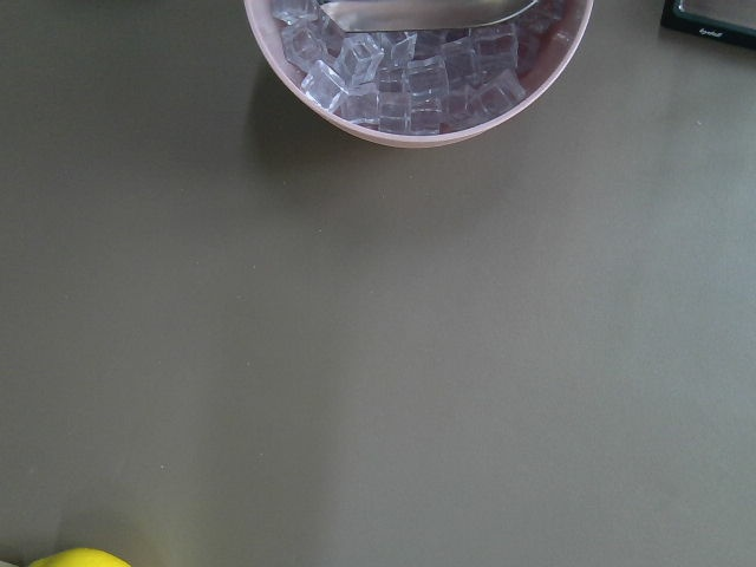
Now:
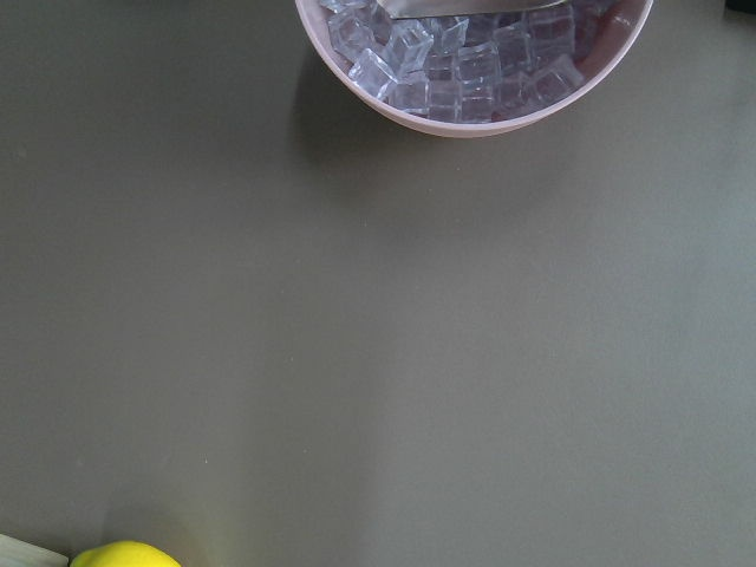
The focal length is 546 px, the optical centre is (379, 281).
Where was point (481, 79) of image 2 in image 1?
[430, 92]
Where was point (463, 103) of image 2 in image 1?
[412, 114]
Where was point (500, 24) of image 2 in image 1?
[447, 39]
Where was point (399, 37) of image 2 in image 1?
[350, 50]
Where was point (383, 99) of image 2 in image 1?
[334, 110]
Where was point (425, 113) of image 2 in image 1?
[376, 124]
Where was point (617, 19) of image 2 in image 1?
[558, 36]
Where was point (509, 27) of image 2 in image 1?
[456, 42]
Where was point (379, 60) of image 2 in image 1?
[331, 72]
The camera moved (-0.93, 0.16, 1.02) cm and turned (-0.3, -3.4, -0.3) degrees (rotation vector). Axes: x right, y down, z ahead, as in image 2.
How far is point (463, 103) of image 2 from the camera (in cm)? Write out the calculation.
In image 1: (412, 114)
Lens distortion: small
Corrected for the turn = (412, 114) rotated by (0.3, 3.4, 0.3) degrees = (446, 110)
Shift in x = 446 − 463 = -17 px
Pixels from centre = 446 − 379 = 67 px
Depth = (focal length × move right − pixels from centre × move ahead) / shift = (546 × (-0.93) − 67 × 1.02) / (-17) = (-507.78 − 68.34) / (-17) = -576.12 / (-17) = 33.9 cm
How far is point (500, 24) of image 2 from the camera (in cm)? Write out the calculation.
In image 1: (447, 39)
Lens distortion: small
Corrected for the turn = (447, 39) rotated by (0.3, 3.4, 0.3) degrees = (482, 34)
Shift in x = 482 − 500 = -18 px
Pixels from centre = 482 − 379 = 103 px
Depth = (focal length × move right − pixels from centre × move ahead) / shift = (546 × (-0.93) − 103 × 1.02) / (-18) = (-507.78 − 105.06) / (-18) = -612.84 / (-18) = 34.0 cm
